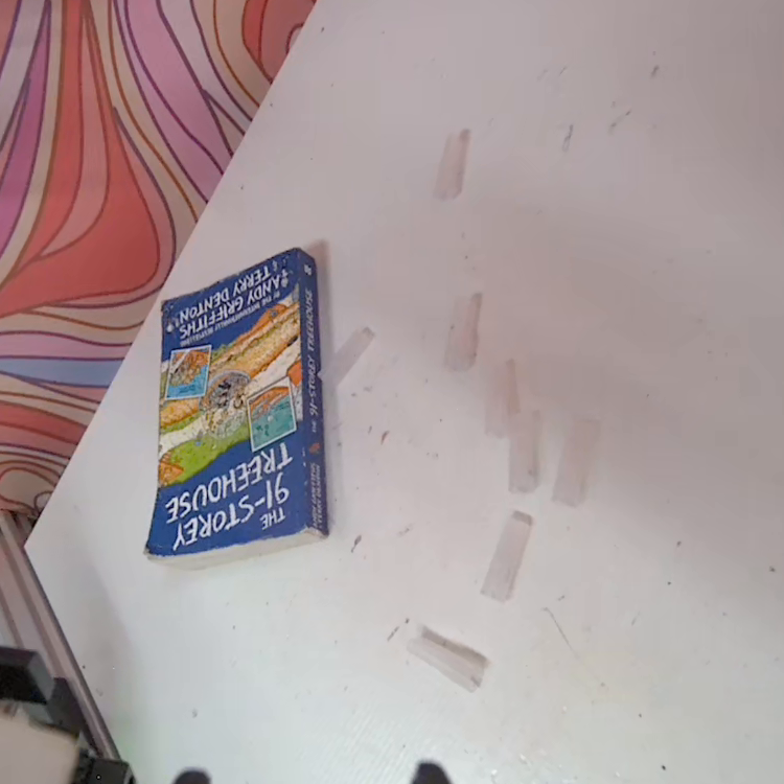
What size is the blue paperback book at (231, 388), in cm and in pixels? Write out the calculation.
Actual span ≈ 20.0 cm
Edges: (228, 278), (238, 556)
Span in pixels = sqrt((238 - 228)^2 + (556 - 278)^2) = 278 px
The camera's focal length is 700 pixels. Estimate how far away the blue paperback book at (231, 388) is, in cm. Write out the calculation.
Depth = focal length * actual span / span in pixels = 700 * 20.0 / 278 = 50.4 cm
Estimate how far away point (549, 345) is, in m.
0.391
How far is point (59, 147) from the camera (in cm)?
62.1
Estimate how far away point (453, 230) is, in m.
0.458
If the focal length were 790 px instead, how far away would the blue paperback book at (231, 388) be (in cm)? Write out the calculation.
Depth = focal length * actual span / span in pixels = 790 * 20.0 / 278 = 56.8 cm
